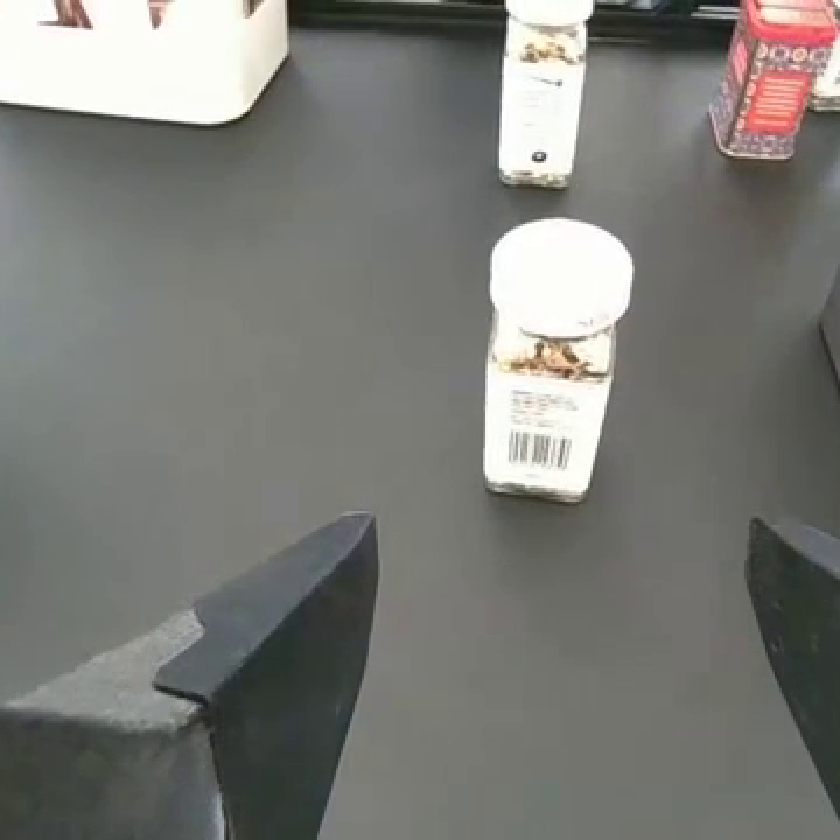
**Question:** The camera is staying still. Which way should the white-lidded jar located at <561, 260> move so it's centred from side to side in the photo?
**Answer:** Left

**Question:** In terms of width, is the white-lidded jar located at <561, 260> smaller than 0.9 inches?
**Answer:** No

